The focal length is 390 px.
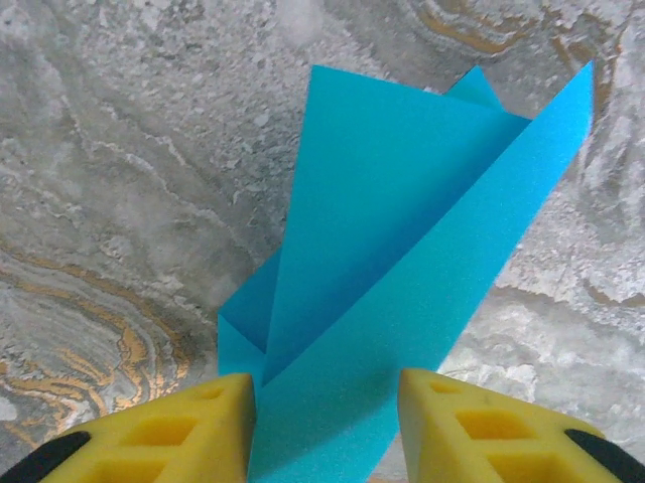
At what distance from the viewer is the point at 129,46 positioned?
0.091 m

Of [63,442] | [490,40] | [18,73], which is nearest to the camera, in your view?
[63,442]

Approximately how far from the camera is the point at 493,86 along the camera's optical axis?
0.380ft

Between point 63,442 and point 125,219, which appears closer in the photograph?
point 63,442

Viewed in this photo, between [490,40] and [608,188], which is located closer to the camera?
[490,40]

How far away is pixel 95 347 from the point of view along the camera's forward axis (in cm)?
10.1

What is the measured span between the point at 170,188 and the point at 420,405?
7.6cm

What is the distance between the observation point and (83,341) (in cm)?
10.0

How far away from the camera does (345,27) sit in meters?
0.102

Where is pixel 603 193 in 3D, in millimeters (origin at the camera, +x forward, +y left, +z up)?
(133, -95, 17)

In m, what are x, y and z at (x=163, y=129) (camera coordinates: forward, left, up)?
(0.096, 0.039, 0.028)

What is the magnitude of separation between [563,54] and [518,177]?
0.054 m

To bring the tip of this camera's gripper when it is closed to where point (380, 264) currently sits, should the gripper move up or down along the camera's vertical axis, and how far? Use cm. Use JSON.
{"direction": "up", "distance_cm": 3.0}

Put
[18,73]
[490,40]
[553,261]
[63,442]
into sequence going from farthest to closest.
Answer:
1. [553,261]
2. [490,40]
3. [18,73]
4. [63,442]

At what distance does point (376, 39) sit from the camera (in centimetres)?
10.5

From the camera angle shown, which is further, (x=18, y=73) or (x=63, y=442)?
(x=18, y=73)

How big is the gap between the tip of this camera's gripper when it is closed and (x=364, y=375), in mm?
9

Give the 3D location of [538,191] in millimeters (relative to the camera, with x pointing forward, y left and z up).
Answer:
(102, -56, 13)

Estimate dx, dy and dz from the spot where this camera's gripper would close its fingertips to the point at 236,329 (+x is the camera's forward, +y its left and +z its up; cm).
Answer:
(1.1, 2.4, 1.2)

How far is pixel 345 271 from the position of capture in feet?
0.294

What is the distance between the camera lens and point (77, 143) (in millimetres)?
92

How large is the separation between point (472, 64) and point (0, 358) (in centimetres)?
14.7

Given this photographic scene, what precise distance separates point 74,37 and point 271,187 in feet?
0.182

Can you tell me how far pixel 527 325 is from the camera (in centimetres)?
13.5

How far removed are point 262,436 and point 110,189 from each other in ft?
0.227

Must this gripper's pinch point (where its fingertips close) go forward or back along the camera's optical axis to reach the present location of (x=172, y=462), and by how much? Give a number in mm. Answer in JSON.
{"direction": "back", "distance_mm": 36}
